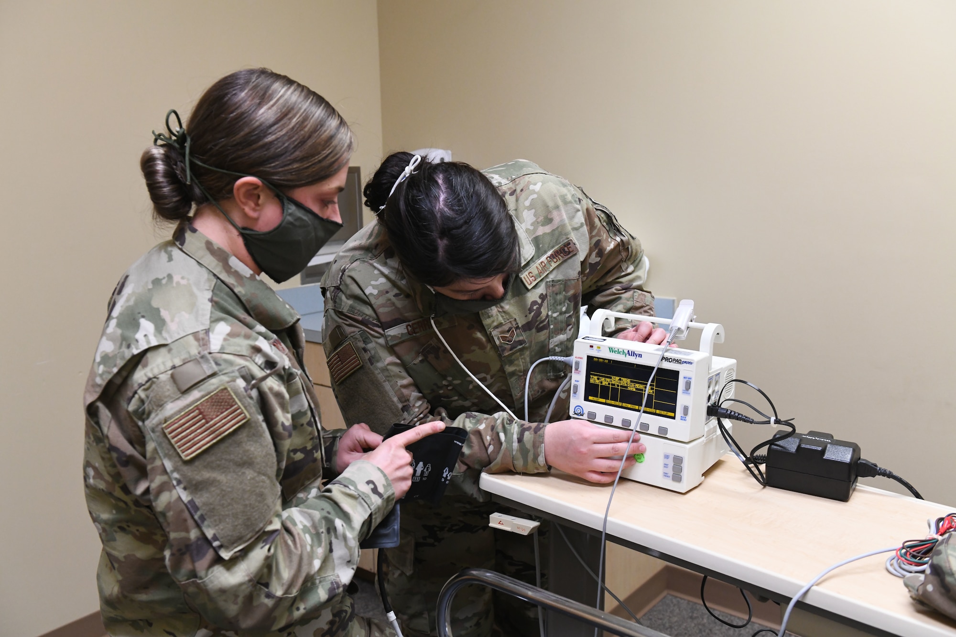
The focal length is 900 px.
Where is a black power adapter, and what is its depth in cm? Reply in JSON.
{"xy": [803, 459], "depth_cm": 143.0}
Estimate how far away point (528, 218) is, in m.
1.735
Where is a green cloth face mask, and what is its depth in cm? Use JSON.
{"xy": [277, 240], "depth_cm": 122.8}
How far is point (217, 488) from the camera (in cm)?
108.7
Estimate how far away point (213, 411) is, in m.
1.091
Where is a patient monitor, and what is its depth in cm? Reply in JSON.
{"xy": [666, 398], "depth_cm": 144.4}
